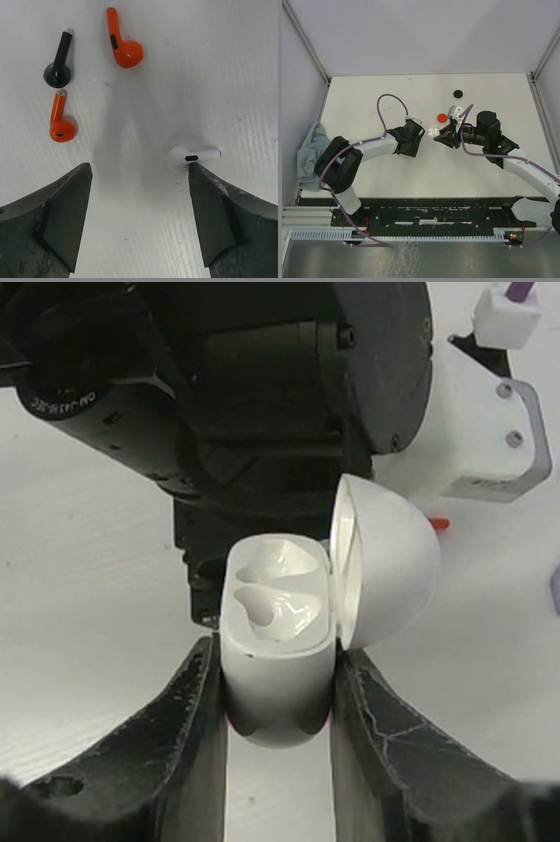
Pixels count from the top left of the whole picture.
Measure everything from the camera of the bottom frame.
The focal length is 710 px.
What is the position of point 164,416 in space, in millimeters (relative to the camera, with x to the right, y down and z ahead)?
(-34, -44, 214)

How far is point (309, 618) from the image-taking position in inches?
5.00

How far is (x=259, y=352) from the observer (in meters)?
0.173

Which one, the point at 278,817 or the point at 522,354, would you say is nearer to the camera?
the point at 278,817

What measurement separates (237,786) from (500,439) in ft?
0.682

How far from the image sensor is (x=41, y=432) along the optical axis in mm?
456

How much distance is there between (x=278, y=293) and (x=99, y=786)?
0.393ft

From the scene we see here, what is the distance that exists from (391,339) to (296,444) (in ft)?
0.116

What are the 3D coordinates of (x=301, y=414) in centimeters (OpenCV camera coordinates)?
(0.5, -3.7, 17.7)

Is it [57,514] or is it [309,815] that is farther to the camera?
[57,514]

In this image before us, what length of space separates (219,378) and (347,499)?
0.063 metres

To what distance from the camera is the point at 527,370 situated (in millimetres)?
468

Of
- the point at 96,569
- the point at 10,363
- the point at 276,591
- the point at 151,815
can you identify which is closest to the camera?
the point at 151,815

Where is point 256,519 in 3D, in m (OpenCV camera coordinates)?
(-0.009, -0.016, 0.277)

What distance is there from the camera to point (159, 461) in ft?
0.759

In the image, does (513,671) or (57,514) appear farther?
(57,514)

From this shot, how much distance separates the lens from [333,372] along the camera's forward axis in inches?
6.53

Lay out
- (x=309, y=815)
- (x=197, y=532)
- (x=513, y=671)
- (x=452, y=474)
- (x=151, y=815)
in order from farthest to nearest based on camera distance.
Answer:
(x=513, y=671)
(x=309, y=815)
(x=197, y=532)
(x=452, y=474)
(x=151, y=815)

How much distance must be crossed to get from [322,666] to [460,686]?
0.866 ft

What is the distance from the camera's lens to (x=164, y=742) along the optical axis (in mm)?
91

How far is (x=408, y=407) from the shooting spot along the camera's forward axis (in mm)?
193

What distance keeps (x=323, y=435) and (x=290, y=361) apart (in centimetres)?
2.1

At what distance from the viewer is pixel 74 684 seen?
37.6 cm
